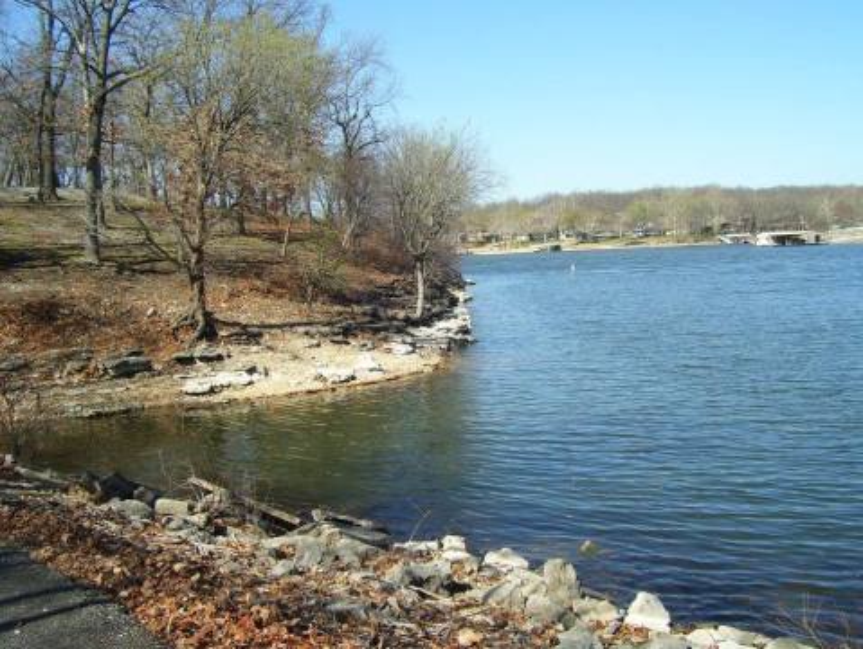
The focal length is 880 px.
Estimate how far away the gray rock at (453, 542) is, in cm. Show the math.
Endpoints: (440, 542), (466, 542)
Real span ≈ 35.1 cm
Apparent span = 466 − 440 = 26 px
Distance from the camera = focal length × real span ÷ apparent span = 880 × 35.1 ÷ 26 = 1188.0 cm
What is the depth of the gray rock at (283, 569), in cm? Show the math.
Endpoints: (269, 572), (296, 563)
Real span ≈ 30.3 cm
Apparent span = √((296 − 269)² + (572 − 563)²) = 28 px
Distance from the camera = focal length × real span ÷ apparent span = 880 × 30.3 ÷ 28 = 952.3 cm
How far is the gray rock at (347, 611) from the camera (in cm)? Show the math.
Endpoints: (326, 610), (368, 611)
Real span ≈ 35.9 cm
Apparent span = √((368 − 326)² + (611 − 610)²) = 42 px
Distance from the camera = focal length × real span ÷ apparent span = 880 × 35.9 ÷ 42 = 752.2 cm
